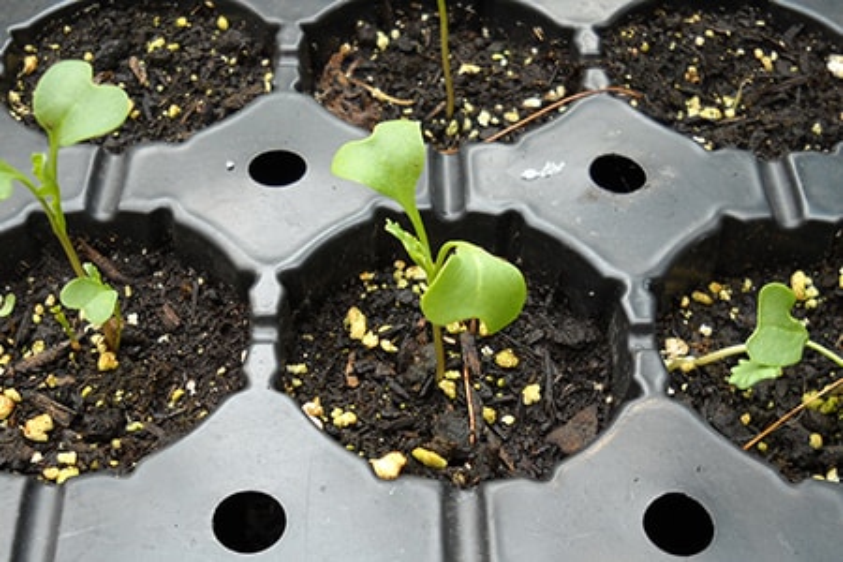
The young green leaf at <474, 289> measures 13mm across.
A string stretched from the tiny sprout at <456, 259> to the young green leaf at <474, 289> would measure 5mm.
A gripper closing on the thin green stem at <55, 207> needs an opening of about 2mm.
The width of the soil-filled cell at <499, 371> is 54mm.
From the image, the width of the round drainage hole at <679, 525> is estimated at 10mm.
